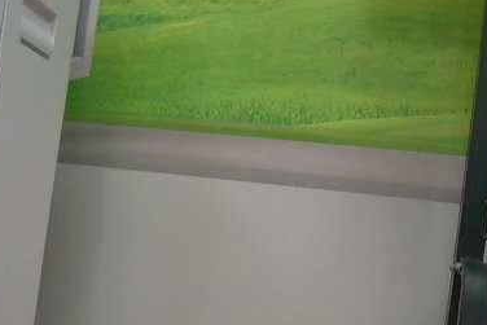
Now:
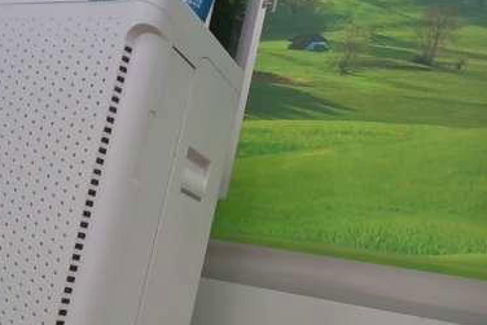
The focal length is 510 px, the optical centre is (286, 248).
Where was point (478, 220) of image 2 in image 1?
[348, 87]
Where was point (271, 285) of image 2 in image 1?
[144, 166]
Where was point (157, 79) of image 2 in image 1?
out of view
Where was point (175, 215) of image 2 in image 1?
[17, 69]
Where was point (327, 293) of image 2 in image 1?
[202, 170]
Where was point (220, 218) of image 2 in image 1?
[84, 98]
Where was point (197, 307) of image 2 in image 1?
[65, 196]
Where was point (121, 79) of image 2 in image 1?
out of view
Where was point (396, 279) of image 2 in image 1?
[271, 150]
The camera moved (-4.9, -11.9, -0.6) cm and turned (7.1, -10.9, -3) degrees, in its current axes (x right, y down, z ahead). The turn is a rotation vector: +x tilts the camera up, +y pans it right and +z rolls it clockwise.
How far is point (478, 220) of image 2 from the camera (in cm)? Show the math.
In image 1: (348, 87)
Lens distortion: small
Corrected for the turn = (348, 87) rotated by (-7.1, 10.9, 3) degrees = (454, 155)
Parallax in y = 155 − 220 = -65 px
Pixels from centre = 155 − 248 = -93 px
Depth = (focal length × move down − pixels from centre × move ahead) ÷ parallax = (510 × (-11.9) − (-93) × (-0.6)) ÷ (-65) = (-6069 − 55.8) ÷ (-65) = -6124.8 ÷ (-65) = 94.2 cm
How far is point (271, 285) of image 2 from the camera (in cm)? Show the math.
In image 1: (144, 166)
Lens distortion: small
Corrected for the turn = (144, 166) rotated by (-7.1, 10.9, 3) degrees = (248, 227)
Parallax in y = 227 − 285 = -58 px
Pixels from centre = 227 − 248 = -21 px
Depth = (focal length × move down − pixels from centre × move ahead) ÷ parallax = (510 × (-11.9) − (-21) × (-0.6)) ÷ (-58) = (-6069 − 12.6) ÷ (-58) = -6081.6 ÷ (-58) = 104.9 cm
